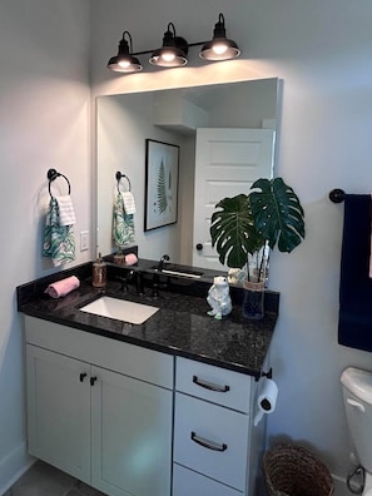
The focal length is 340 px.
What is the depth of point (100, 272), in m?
2.006
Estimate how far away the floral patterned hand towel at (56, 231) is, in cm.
177.1
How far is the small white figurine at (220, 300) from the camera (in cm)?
165.2
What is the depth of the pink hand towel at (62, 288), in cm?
183.9
